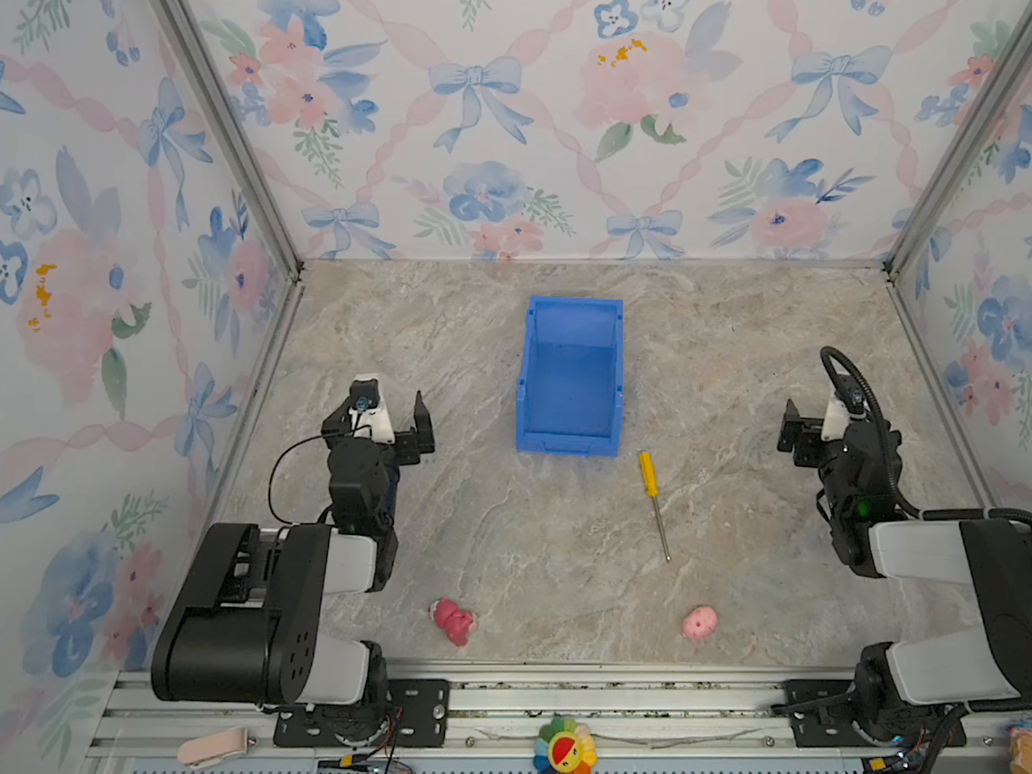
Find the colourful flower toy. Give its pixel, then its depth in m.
(563, 736), 0.730 m
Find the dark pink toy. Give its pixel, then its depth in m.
(458, 624), 0.790 m
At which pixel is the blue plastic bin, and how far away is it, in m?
(573, 375), 1.072 m
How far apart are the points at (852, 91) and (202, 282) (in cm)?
104.8
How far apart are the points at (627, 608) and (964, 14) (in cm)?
94.1
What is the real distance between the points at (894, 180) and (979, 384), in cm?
37.1
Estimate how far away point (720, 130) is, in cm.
104.7
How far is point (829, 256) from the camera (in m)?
1.250
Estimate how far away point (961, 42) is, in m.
0.922
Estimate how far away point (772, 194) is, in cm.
114.7
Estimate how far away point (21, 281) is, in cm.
61.9
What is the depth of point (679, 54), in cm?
94.5
